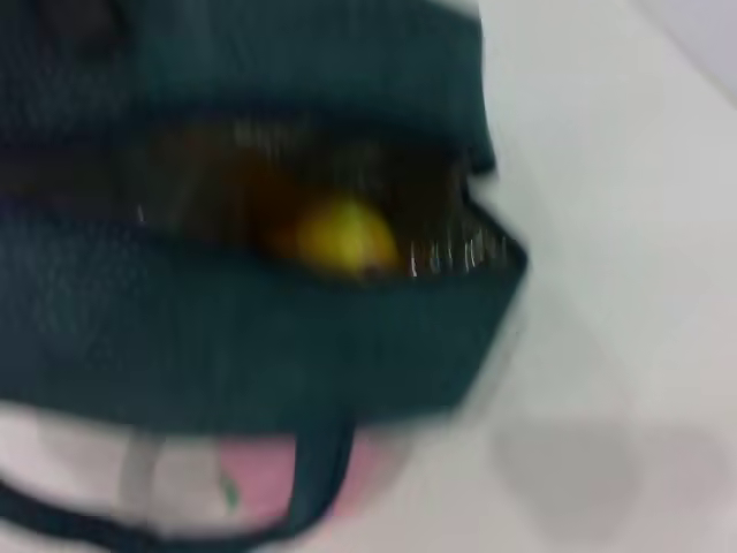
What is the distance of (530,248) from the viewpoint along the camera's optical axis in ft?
1.224

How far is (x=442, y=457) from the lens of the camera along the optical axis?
1.034 ft

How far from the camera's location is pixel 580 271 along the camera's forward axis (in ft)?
1.209

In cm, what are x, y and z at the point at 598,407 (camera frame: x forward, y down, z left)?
(33.2, 6.1, -10.5)

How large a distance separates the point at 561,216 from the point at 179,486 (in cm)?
23.9

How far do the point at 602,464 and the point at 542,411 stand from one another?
34 mm

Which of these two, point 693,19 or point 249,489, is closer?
point 249,489

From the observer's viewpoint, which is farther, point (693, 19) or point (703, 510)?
point (693, 19)

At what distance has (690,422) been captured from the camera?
1.088ft

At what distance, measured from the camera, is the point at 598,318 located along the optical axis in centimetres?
35.6

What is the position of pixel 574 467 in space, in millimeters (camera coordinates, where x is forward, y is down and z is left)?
(317, 85, -89)

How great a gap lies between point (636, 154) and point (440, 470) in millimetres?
222

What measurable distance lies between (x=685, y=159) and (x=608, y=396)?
0.532ft

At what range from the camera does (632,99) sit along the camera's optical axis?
42.9 centimetres

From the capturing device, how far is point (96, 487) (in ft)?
0.982

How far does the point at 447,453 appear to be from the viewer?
31.6 centimetres

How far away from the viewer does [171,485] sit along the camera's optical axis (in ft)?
0.984

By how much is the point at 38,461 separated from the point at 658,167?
355 mm

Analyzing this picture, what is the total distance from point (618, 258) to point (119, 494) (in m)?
0.270

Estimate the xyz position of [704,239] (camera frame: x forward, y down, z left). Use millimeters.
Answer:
(384, -22, -179)
